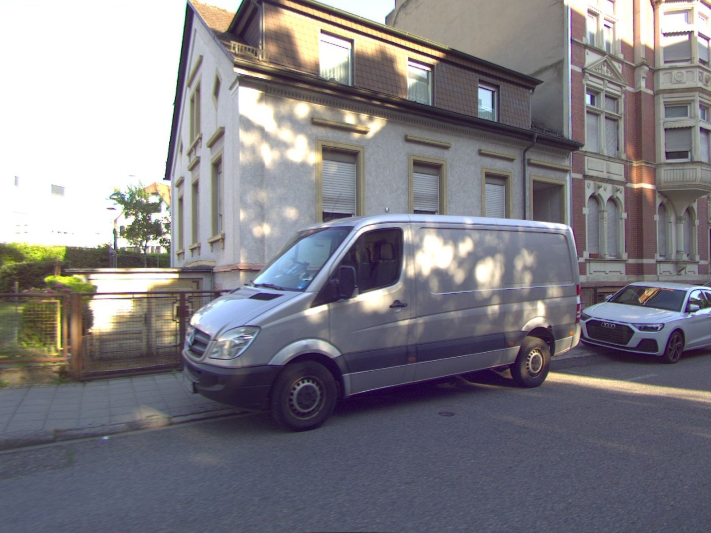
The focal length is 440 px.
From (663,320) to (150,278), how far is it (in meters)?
11.5

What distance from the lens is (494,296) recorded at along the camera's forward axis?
588 cm

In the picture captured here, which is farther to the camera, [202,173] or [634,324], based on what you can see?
[202,173]

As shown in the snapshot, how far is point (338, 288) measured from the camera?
4517 millimetres

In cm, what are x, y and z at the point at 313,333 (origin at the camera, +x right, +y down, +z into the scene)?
(-43, 66, 450)

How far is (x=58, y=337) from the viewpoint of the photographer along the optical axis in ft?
22.4

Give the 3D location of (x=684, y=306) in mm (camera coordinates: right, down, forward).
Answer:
(6482, 759, 8686)

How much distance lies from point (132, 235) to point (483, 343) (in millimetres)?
25712

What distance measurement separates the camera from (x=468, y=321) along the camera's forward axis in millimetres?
5606

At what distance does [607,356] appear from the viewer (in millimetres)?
8559

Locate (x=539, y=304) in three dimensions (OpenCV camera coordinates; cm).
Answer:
(266, 53, 636)

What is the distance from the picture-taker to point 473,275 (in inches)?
223

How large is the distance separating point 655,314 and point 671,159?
12792 mm

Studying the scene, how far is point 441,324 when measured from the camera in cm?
538

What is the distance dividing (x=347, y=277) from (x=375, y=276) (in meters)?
0.85

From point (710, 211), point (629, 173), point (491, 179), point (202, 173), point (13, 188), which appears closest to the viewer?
point (202, 173)

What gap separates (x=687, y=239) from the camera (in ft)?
65.9

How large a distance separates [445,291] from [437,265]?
0.36 m

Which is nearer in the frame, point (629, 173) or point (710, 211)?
point (629, 173)

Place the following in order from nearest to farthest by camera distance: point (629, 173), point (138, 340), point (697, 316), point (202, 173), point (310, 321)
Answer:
1. point (310, 321)
2. point (697, 316)
3. point (138, 340)
4. point (202, 173)
5. point (629, 173)

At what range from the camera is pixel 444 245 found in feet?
18.1

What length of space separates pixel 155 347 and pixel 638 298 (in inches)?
469

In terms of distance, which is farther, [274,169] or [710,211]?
[710,211]
